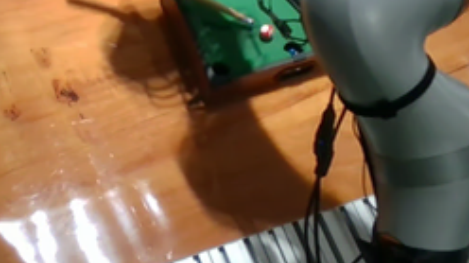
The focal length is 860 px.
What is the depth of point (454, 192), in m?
0.927
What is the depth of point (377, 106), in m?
0.914
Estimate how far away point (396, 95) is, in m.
0.896
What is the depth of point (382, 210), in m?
0.983
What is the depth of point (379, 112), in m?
0.919
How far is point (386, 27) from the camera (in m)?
0.865
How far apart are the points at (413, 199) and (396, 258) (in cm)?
7.2
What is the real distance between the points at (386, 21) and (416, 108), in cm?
10.4
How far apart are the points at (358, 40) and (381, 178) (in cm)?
19.2
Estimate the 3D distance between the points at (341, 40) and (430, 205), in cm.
21.4
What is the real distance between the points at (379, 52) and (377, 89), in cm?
4.5
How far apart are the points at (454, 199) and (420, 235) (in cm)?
5.4
